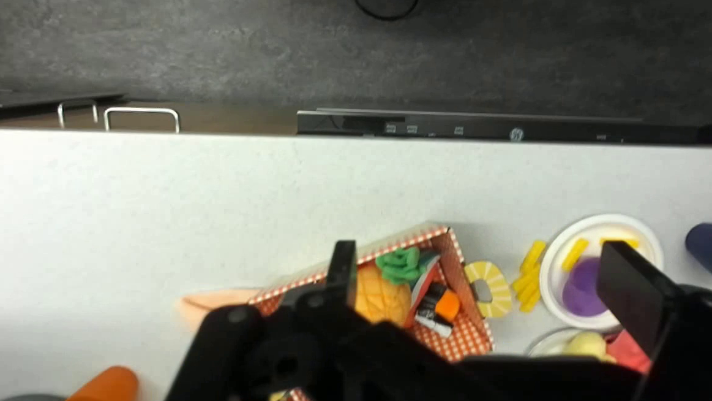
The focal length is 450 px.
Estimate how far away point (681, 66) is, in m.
1.494
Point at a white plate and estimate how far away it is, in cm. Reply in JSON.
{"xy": [602, 225], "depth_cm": 63.0}
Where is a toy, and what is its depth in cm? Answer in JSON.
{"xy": [482, 270], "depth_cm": 52.6}
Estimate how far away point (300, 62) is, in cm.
147.6
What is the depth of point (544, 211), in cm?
62.5
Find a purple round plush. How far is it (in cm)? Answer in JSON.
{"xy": [583, 302], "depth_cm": 60.0}
